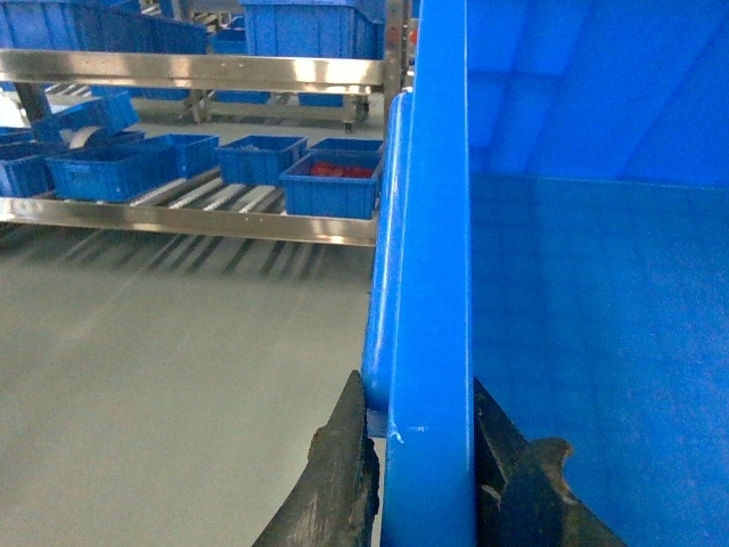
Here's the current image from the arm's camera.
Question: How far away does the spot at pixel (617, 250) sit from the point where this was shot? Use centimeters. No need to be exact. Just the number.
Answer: 29

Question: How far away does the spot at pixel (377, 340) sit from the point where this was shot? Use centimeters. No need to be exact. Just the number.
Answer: 9

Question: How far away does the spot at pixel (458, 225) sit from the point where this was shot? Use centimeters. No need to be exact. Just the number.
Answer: 10

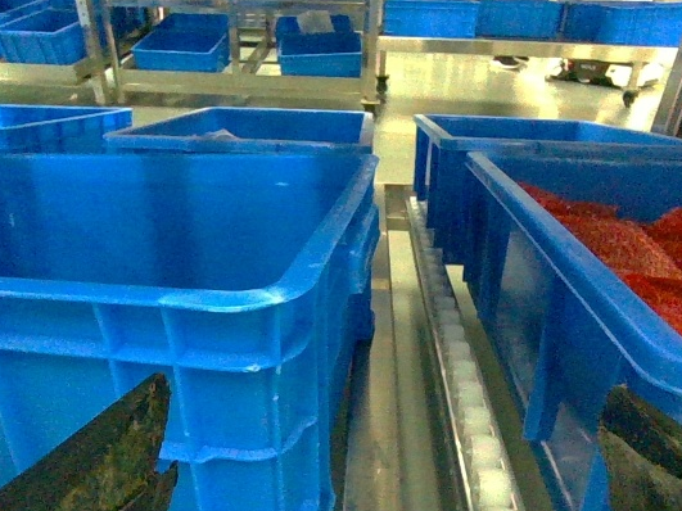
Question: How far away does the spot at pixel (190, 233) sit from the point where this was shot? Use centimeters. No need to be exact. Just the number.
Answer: 54

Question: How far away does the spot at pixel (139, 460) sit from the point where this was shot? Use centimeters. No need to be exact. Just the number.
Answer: 8

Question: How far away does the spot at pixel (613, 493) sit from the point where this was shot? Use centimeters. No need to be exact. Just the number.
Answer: 10

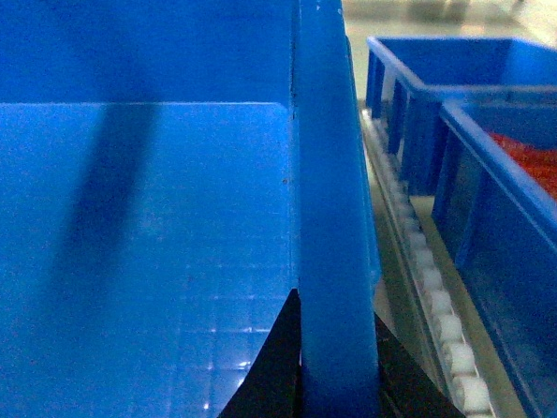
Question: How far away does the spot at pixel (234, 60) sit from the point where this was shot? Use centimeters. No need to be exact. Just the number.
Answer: 28

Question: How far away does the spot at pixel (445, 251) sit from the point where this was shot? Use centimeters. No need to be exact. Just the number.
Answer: 52

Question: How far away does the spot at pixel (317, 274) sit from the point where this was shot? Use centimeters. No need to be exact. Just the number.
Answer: 8

